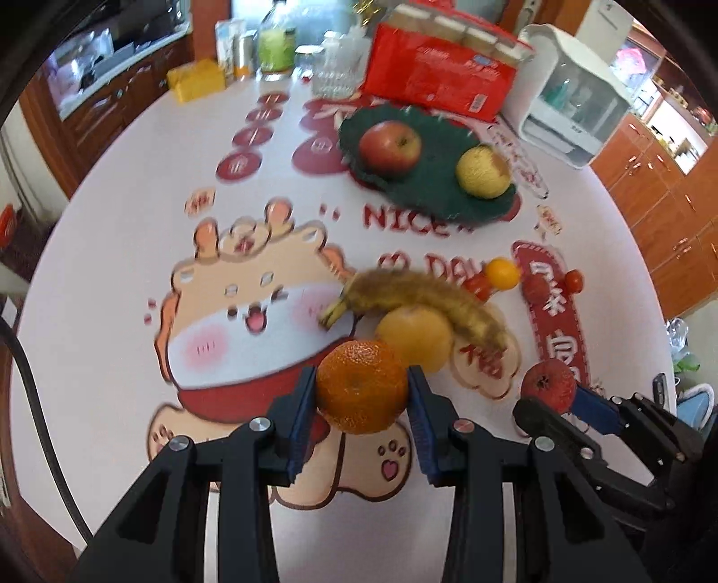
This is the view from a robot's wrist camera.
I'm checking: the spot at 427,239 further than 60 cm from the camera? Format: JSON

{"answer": false}

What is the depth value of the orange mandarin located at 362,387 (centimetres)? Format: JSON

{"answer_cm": 10.1}

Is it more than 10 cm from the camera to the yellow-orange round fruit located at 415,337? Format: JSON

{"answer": true}

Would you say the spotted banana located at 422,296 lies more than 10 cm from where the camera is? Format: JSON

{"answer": true}

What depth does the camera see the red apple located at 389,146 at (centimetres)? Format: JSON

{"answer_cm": 24.5}

